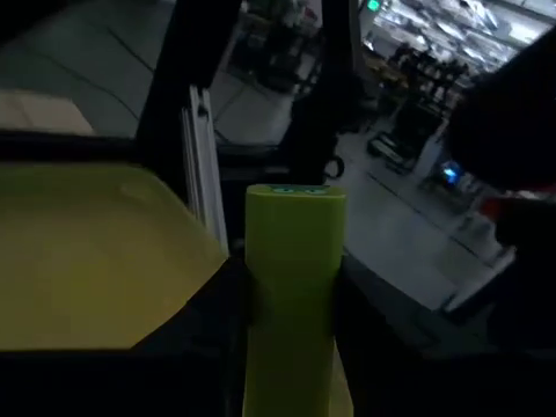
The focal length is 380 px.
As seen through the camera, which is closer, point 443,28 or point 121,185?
point 121,185

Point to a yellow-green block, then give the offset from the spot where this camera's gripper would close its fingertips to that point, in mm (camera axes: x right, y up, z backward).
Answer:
(291,278), offset (-1, 3, 17)

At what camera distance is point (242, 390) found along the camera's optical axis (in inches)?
3.25

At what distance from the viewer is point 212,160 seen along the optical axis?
28.2cm

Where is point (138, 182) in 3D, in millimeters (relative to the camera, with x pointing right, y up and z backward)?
(-95, 18, -250)

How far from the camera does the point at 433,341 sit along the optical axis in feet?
0.203

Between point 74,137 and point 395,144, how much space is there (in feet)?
12.534

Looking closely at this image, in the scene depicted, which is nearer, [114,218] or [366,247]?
[114,218]

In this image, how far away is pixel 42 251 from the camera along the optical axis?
222 mm

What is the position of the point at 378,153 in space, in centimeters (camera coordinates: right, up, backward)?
(102.2, 56.2, -390.9)

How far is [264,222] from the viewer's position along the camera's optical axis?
3.61 inches

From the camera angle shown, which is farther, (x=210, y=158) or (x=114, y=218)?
(x=210, y=158)

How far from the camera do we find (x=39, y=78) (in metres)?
2.094

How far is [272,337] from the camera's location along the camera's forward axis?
9.4cm

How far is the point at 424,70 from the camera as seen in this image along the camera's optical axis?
11.918 ft

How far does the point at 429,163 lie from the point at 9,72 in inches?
133.08

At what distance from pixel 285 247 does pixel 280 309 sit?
1.6cm
